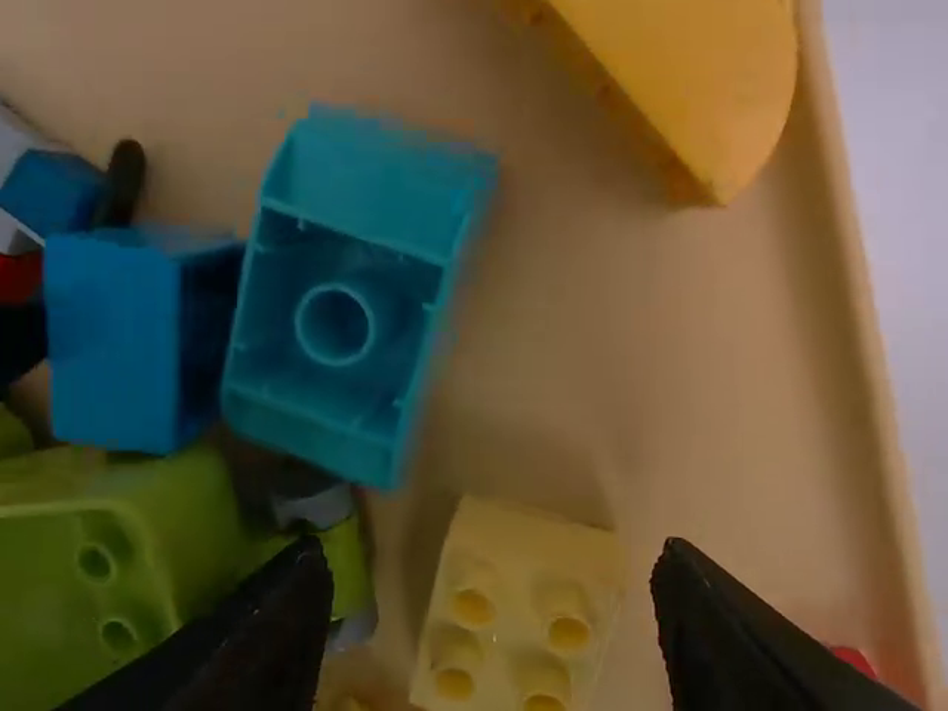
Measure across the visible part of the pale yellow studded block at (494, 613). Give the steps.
Physical size ≈ 3.0 cm
Edge pixels: (431, 598), (601, 640)
Size in the image = √((601 - 431)² + (640 - 598)²) = 175 px
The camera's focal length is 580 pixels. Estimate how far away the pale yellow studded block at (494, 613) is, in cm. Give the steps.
Depth = focal length · physical size / size in the image = 580 · 3.0 / 175 = 9.9 cm
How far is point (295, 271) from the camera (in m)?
0.09
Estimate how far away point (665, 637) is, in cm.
9.0
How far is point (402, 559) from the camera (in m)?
0.12
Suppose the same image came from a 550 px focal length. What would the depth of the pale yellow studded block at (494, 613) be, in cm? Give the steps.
Depth = focal length · physical size / size in the image = 550 · 3.0 / 175 = 9.4 cm
